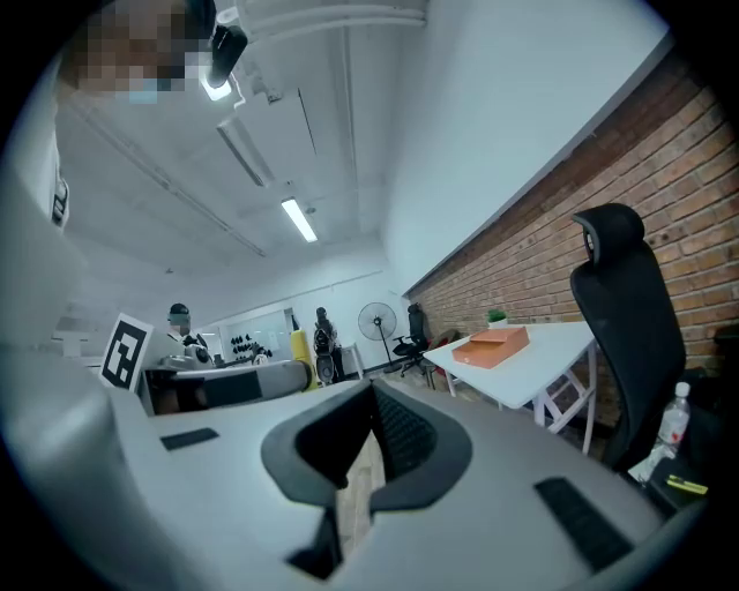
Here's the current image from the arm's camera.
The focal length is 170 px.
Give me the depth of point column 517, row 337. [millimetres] Somewhere near 593 mm.
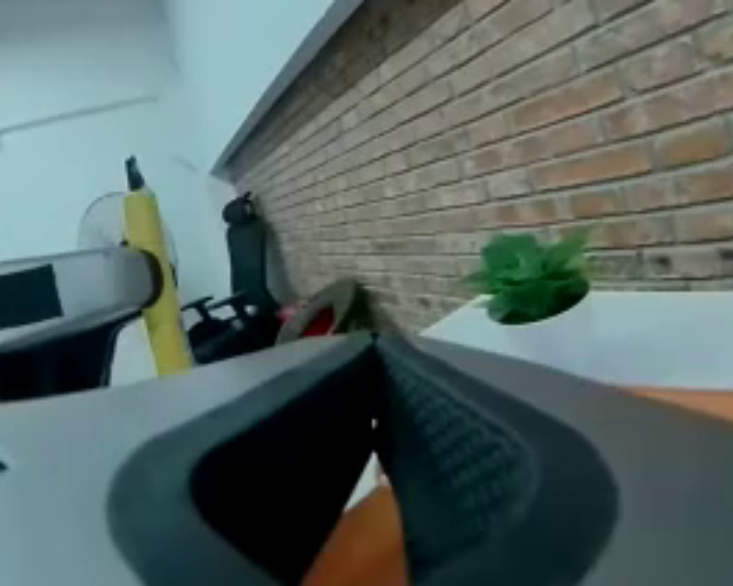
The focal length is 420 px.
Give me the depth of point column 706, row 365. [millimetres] Somewhere near 356 mm.
